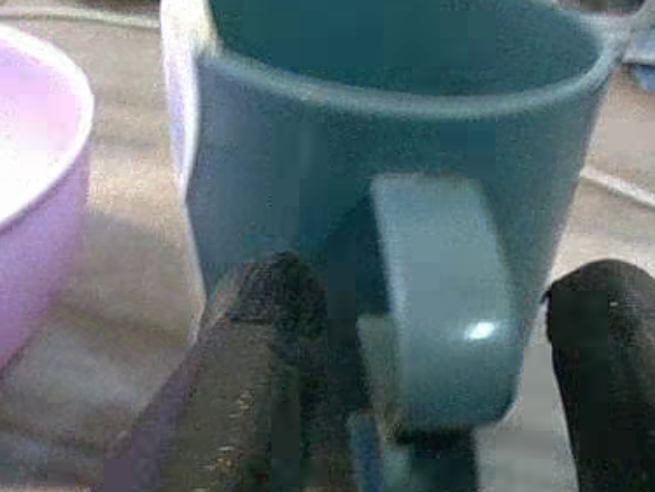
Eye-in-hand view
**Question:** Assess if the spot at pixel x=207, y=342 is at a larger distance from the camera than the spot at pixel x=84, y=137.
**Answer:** no

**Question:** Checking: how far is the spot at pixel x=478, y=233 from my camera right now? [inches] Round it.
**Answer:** roughly 4 inches

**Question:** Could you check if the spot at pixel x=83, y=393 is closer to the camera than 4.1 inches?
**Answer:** no

